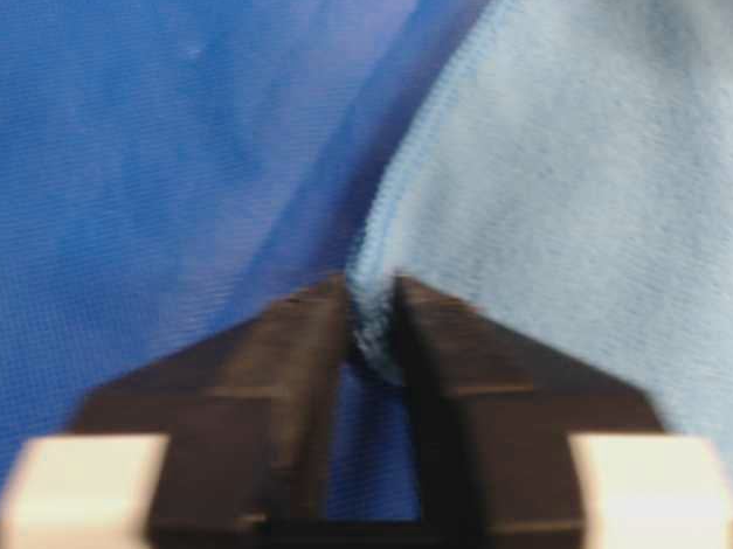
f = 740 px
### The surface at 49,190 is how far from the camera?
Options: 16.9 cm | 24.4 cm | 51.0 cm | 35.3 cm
16.9 cm

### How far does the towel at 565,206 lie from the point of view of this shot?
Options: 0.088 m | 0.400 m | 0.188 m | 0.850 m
0.188 m

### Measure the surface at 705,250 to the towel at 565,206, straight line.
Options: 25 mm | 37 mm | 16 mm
37 mm

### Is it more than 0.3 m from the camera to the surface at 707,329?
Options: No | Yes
No

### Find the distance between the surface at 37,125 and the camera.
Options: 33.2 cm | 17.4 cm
17.4 cm

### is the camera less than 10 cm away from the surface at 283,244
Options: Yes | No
No

